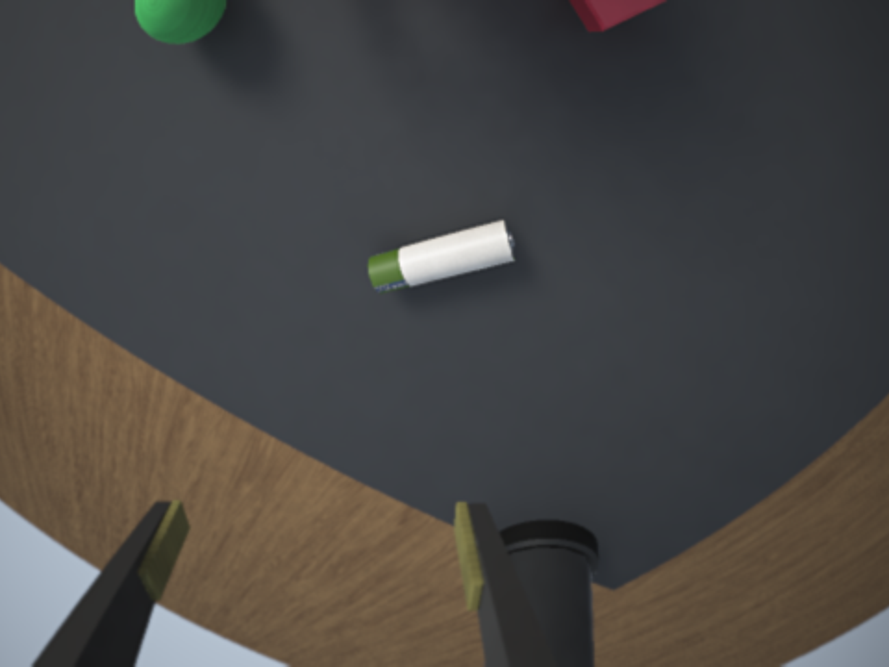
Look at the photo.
Compute the distance along the gripper's forward axis from the finger tips to the battery. (Unit: m)

That'd be 0.122 metres.

Point (689, 384): still ahead of the fingertips after they advance 0.07 metres in the direction they face? True or false?

True.

How far left or right of the fingertips is the battery? (Unit: m)

My estimate is 0.042 metres to the right.

Needed: the hand-frame displacement taking the fingertips to point (691, 301). (Unit: m)

Move 0.170 metres to the right, 0.018 metres up and 0.115 metres forward.

Say how the jaws should travel, in their own frame, to arrive at point (739, 319). (Unit: m)

0.202 metres to the right, 0.010 metres up and 0.110 metres forward from the fingertips.

By how much, and which way, is point (689, 384) off to the side of the gripper? (Unit: m)

Around 0.188 metres to the right.

